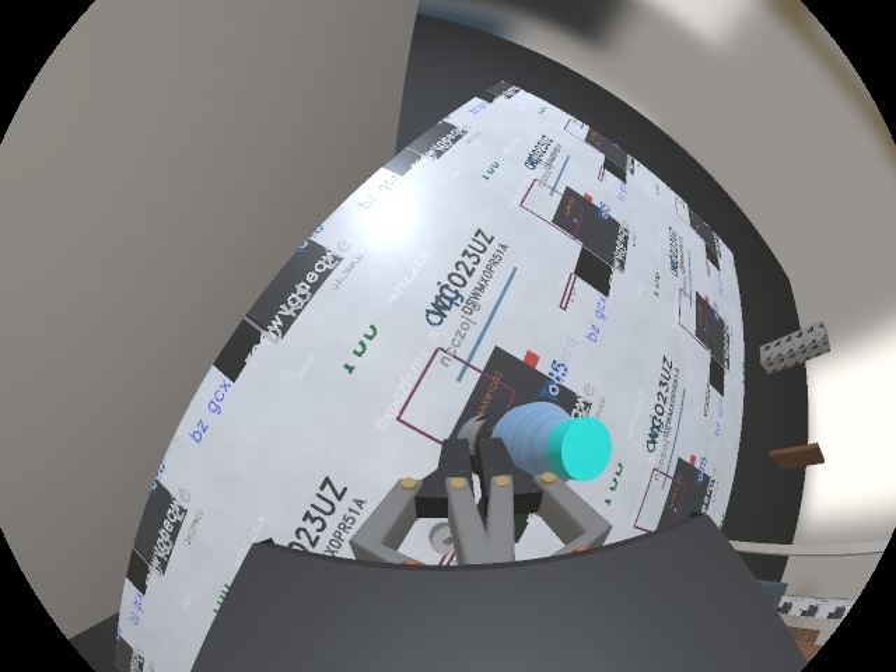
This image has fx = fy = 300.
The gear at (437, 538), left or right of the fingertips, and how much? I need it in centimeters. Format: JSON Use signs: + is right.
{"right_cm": -1.8}

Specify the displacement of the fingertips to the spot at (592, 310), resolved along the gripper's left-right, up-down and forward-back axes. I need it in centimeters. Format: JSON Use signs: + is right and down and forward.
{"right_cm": 16.1, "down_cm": -1.0, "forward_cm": 22.4}

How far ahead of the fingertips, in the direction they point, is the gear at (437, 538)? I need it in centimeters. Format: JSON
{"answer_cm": 5.3}

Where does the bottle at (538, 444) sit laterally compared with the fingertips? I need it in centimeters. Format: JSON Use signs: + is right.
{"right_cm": 3.5}

